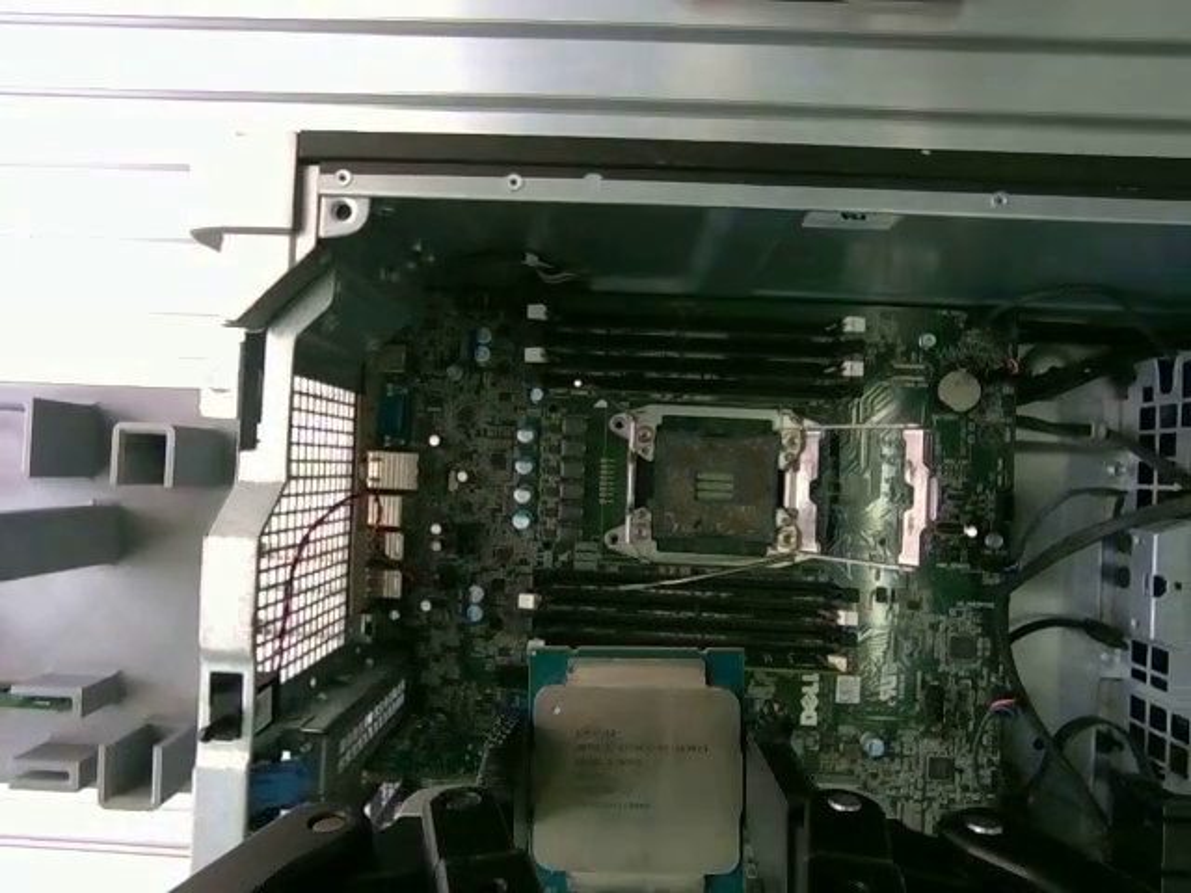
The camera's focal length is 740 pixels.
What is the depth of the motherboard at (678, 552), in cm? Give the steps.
Actual span ≈ 29.3 cm
Endpoints: (383, 534), (999, 573)
Apparent span = sqrt((999 - 383)^2 + (573 - 534)^2) = 617 px
Depth = focal length * actual span / apparent span = 740 * 29.3 / 617 = 35.1 cm
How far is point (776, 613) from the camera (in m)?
0.350
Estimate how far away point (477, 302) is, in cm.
36.2
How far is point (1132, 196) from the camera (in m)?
0.203
